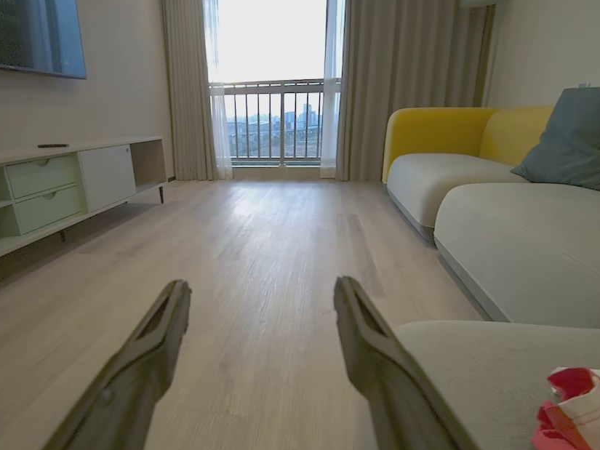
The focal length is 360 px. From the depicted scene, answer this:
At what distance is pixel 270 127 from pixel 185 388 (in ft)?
10.37

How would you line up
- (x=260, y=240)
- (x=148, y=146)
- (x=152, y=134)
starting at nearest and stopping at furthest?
(x=260, y=240) < (x=148, y=146) < (x=152, y=134)

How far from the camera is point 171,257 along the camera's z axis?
5.438 feet

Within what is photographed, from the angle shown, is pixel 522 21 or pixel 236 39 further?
pixel 236 39

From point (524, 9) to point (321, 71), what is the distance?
5.295 ft

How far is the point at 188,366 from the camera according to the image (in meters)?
0.93

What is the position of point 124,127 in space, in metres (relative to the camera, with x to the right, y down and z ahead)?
(-1.332, -0.743, 2.633)

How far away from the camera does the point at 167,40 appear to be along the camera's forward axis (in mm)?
3243

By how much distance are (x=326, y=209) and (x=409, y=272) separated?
1.04m

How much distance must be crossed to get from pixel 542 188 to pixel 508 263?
1.635ft

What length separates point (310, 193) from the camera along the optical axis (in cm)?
302.4

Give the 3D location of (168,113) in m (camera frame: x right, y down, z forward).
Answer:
(-1.272, -1.077, 3.398)

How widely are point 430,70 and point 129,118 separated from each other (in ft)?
8.54

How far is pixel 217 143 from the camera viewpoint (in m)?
3.54

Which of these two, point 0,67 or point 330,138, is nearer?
point 0,67

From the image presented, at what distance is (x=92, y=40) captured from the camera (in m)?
2.21

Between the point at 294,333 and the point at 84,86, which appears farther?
the point at 84,86

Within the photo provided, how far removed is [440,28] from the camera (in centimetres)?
324.9

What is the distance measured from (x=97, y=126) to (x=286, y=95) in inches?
74.46

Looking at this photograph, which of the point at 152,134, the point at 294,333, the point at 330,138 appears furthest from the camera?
the point at 330,138

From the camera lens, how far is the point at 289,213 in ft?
7.83

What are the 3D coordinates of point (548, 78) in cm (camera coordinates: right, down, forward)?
(155.2, -92.0, 243.4)

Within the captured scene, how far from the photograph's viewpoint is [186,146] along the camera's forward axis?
11.486 feet
